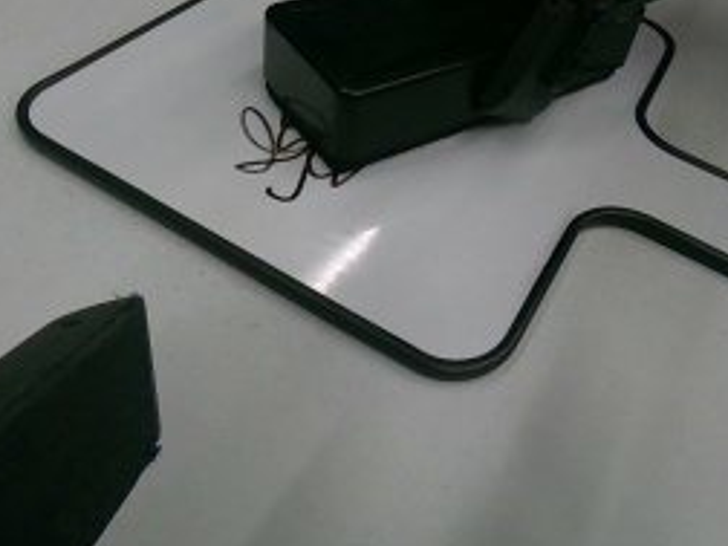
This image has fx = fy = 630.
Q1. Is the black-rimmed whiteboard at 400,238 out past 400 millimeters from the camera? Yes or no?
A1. no

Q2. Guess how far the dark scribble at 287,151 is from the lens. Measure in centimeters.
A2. roughly 19.1 centimeters

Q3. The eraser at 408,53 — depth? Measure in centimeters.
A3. roughly 17.8 centimeters

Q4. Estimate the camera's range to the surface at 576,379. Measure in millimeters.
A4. roughly 154 millimeters

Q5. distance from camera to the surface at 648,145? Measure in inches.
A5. roughly 8.3 inches

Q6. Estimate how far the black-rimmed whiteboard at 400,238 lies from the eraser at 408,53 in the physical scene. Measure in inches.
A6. roughly 2.1 inches

